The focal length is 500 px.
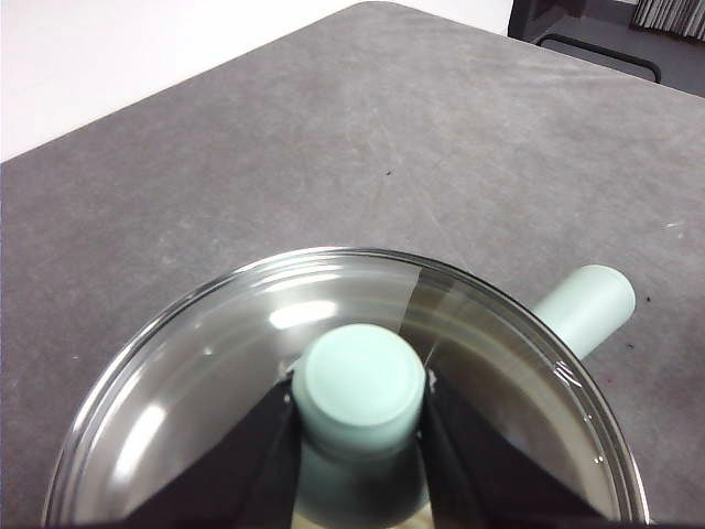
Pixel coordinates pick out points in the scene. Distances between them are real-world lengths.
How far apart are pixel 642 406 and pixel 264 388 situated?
10.32 inches

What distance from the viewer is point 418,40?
2.253 ft

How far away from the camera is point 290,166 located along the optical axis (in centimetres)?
47.9

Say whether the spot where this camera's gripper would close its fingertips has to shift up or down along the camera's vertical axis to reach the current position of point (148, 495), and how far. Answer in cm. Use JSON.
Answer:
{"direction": "down", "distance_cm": 4.1}

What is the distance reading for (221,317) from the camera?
174mm

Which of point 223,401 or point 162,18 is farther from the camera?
point 162,18

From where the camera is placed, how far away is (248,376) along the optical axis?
0.174m

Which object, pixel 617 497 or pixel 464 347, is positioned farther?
pixel 464 347

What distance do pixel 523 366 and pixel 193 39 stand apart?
561mm

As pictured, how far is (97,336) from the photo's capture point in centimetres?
33.8

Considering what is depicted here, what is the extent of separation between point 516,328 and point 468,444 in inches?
3.81

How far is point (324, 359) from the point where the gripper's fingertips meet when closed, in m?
0.030

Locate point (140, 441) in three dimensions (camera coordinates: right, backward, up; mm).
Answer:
(-66, -151, -53)

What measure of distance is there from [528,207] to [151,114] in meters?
0.399

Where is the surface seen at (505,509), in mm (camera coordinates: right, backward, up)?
(20, -68, -33)

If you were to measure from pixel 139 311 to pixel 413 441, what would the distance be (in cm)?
30.1

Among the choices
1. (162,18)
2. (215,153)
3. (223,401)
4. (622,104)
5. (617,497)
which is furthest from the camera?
(622,104)

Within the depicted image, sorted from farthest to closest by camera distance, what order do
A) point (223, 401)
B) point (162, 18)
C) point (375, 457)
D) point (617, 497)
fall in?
1. point (162, 18)
2. point (223, 401)
3. point (617, 497)
4. point (375, 457)

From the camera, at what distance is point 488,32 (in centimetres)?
70.9

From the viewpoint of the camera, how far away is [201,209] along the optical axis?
0.431 m

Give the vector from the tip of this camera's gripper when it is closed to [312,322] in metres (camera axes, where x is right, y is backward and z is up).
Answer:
(-0.018, -0.051, 0.006)

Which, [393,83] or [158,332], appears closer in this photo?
[158,332]

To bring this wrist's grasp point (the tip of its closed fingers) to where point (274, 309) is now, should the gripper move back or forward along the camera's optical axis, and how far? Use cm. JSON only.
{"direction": "forward", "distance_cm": 4.9}

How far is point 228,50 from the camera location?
0.625 metres

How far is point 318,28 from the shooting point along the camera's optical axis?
0.704 metres

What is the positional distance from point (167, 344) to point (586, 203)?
1.330ft

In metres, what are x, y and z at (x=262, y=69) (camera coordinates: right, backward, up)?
(-0.120, -0.613, 0.238)
